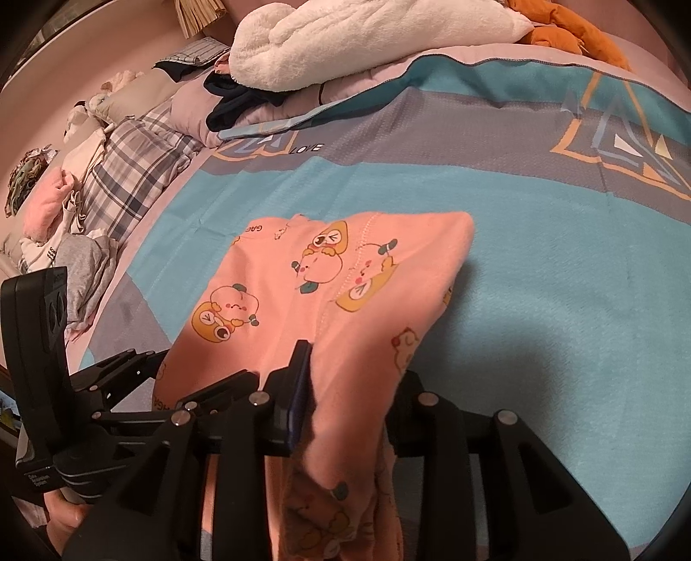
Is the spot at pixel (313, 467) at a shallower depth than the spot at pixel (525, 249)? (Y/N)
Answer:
Y.
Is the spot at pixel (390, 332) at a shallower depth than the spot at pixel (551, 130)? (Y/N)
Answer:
Y.
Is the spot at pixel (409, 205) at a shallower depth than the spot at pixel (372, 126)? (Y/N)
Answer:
Y.
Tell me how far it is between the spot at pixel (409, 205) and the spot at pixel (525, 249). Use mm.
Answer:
92
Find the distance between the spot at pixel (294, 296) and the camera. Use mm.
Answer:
148
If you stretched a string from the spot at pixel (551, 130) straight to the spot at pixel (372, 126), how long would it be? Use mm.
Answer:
205
